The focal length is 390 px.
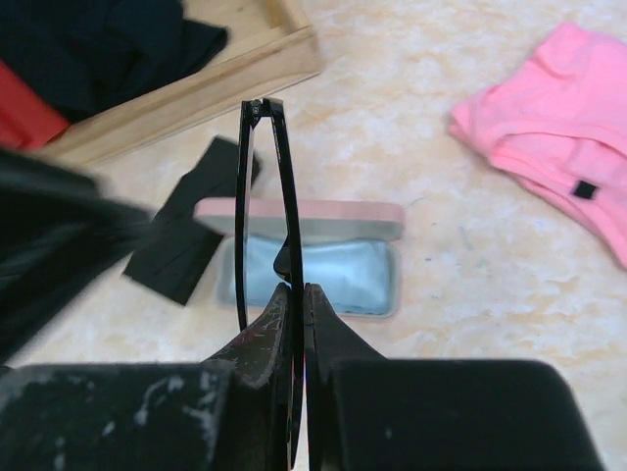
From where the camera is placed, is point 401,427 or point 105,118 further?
point 105,118

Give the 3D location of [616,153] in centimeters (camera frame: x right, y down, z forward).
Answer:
(26.7, -7.5, 33.4)

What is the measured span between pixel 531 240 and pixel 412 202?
0.352 ft

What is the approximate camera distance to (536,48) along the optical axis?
15.16 inches

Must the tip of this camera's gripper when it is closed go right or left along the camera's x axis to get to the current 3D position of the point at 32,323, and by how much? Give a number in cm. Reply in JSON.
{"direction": "left", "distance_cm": 8.5}

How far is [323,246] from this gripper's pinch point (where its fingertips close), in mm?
185

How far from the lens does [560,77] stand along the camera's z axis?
370mm

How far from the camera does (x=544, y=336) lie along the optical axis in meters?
0.301

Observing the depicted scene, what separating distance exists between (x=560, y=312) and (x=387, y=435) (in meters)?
0.340

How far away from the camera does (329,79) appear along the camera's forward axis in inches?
17.30

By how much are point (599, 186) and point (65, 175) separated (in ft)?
1.263

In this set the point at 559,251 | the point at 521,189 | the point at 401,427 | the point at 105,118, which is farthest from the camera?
the point at 105,118

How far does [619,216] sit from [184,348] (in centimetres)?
38.3

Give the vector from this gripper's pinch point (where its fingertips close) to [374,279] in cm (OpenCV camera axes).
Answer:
(5.6, 1.4, 17.8)

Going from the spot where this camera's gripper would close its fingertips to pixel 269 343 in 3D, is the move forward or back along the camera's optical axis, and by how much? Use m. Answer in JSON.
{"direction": "back", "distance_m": 0.062}

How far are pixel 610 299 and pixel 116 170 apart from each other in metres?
0.496

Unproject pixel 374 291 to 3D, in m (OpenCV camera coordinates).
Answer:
(0.052, 0.045, 0.327)

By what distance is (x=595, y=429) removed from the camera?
10.72 inches

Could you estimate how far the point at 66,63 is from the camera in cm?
34.2

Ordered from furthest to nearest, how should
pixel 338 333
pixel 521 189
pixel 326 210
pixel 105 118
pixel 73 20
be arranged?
pixel 73 20 → pixel 105 118 → pixel 521 189 → pixel 326 210 → pixel 338 333

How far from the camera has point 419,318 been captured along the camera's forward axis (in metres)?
0.320

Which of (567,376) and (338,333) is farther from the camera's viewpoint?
(567,376)

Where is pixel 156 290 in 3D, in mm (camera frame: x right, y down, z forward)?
(-133, 44, 325)

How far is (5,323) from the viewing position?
0.376 ft

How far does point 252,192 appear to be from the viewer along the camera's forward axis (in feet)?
1.290

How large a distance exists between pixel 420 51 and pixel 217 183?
279 mm

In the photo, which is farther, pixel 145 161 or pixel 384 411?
pixel 145 161
